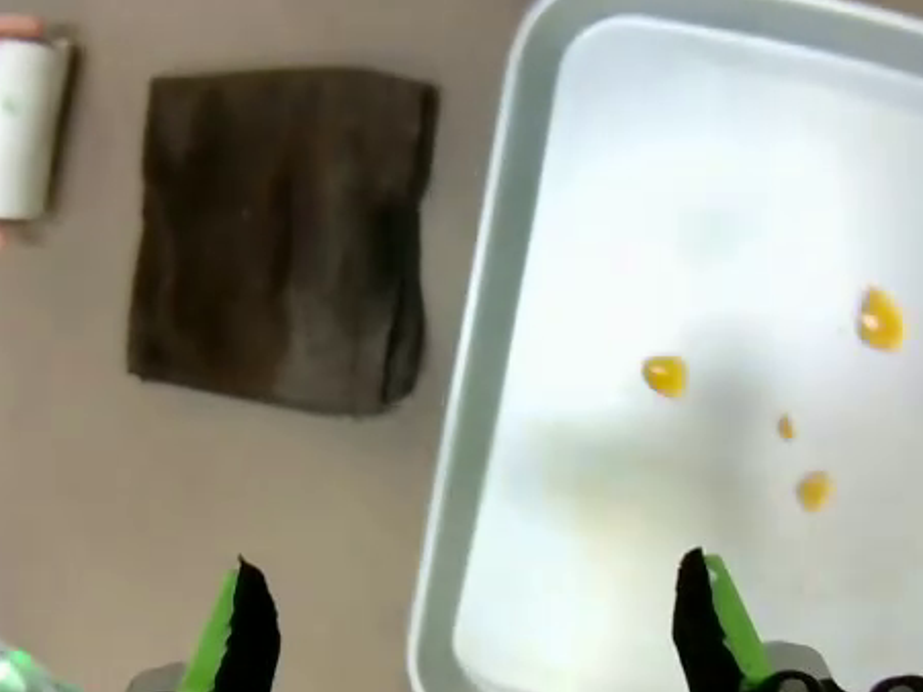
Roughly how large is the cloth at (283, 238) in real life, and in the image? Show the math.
True size: about 16.3 cm
Endpoints: (270, 402), (297, 71)
Size in pixels = sqrt((297 - 270)^2 + (402 - 71)^2) = 332 px
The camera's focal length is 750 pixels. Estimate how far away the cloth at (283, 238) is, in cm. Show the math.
Distance = focal length * true size / size in pixels = 750 * 16.3 / 332 = 36.8 cm
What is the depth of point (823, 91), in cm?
27.7
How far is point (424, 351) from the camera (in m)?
0.345
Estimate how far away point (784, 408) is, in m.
0.296
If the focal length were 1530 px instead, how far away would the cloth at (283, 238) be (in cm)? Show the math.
Distance = focal length * true size / size in pixels = 1530 * 16.3 / 332 = 75.1 cm
